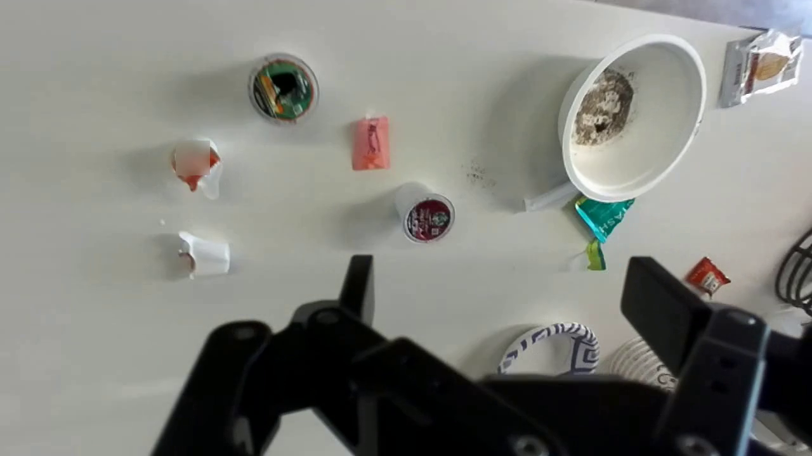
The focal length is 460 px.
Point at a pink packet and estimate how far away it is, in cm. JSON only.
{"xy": [371, 145], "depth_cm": 39.4}
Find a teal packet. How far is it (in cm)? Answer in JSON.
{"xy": [604, 218], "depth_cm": 52.7}
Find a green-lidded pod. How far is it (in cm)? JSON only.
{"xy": [283, 88], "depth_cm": 32.0}
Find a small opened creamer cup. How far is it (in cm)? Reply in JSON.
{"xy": [211, 180], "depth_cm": 34.5}
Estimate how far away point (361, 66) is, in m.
0.37
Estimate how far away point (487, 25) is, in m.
0.39
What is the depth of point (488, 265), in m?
0.51
